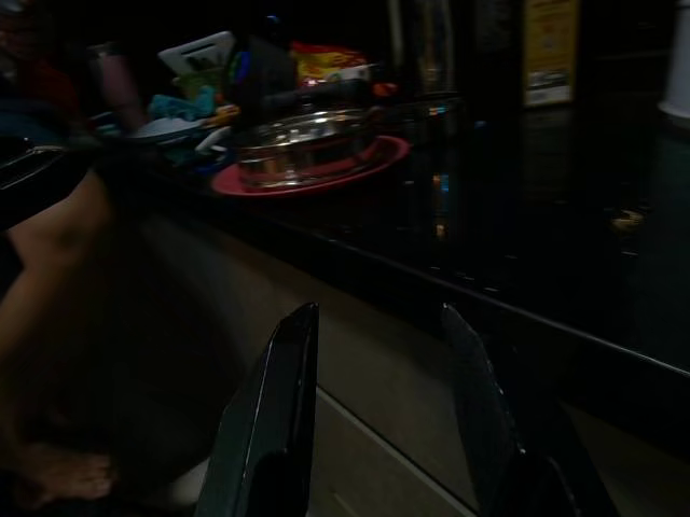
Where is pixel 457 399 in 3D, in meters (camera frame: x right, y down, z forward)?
(0.024, 0.031, 0.093)

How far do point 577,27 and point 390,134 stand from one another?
29.5 centimetres

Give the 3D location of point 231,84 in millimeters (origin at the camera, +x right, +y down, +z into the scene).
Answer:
(-231, -345, 897)

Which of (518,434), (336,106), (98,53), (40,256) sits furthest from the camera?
(98,53)

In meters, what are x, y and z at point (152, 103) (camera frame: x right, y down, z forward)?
(-0.455, -0.354, 1.040)

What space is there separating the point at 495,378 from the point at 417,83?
0.591 m

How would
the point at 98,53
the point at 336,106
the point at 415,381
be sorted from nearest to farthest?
the point at 415,381
the point at 336,106
the point at 98,53

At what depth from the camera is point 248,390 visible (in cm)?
7.8

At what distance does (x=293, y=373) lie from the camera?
3.16 inches

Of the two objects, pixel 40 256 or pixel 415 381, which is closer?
pixel 415 381

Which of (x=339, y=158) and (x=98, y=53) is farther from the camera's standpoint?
(x=98, y=53)

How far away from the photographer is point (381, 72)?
0.799 m

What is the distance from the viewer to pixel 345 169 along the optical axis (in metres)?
0.411

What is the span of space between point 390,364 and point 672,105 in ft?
1.310

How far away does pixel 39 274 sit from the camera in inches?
21.19

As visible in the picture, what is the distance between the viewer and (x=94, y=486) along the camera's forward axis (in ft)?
2.288

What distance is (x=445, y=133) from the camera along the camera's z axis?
1.738 feet

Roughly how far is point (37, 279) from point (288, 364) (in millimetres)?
588

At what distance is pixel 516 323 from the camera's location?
0.204 m

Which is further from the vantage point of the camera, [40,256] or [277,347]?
[40,256]

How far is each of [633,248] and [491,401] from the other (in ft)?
0.680

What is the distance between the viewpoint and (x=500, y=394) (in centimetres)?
7.6

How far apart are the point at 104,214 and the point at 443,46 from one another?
0.486 meters
